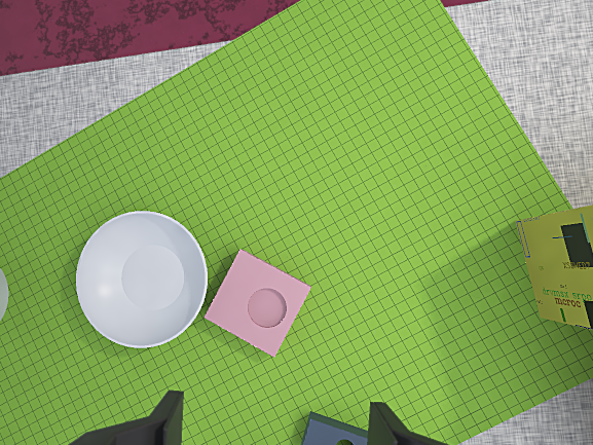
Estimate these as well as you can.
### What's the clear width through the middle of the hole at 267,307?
3.5 centimeters

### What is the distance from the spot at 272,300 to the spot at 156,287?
11.6 centimeters

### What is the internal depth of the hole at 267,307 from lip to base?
0.5 centimeters

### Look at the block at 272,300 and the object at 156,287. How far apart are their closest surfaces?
0.7 centimeters

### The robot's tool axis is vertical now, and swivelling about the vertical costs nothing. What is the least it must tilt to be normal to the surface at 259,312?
0 deg

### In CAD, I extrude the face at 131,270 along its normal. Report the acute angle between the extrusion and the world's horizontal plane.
90 deg

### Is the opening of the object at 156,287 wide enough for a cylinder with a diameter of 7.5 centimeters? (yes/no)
yes

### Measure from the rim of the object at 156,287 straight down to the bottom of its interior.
2.9 centimeters

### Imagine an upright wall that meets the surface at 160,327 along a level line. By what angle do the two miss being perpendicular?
40 deg

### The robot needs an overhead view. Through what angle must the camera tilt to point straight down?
6 deg

